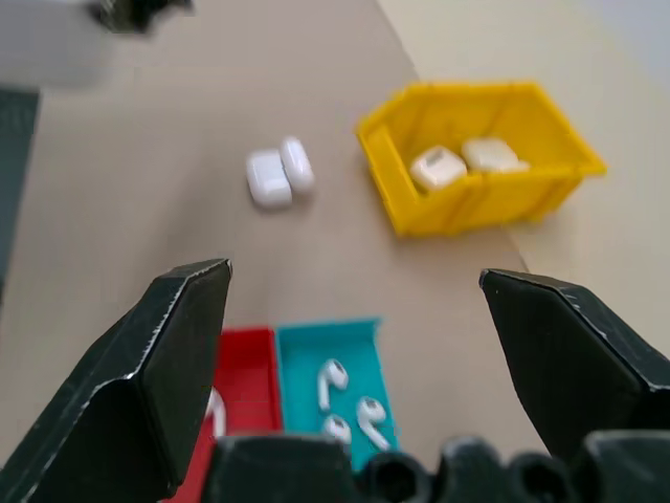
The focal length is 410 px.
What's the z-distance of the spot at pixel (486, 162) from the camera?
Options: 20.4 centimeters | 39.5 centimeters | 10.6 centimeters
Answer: 39.5 centimeters
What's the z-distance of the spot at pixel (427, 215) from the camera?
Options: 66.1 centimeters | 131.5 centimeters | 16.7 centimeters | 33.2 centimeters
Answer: 33.2 centimeters
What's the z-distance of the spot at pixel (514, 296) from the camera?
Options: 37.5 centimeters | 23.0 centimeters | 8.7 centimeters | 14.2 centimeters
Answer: 8.7 centimeters
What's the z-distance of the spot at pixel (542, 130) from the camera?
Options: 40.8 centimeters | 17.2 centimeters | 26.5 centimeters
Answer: 40.8 centimeters
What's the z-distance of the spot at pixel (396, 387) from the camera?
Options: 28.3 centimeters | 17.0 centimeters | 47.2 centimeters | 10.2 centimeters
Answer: 28.3 centimeters
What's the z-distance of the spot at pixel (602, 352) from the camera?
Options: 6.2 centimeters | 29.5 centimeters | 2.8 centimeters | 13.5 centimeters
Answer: 6.2 centimeters
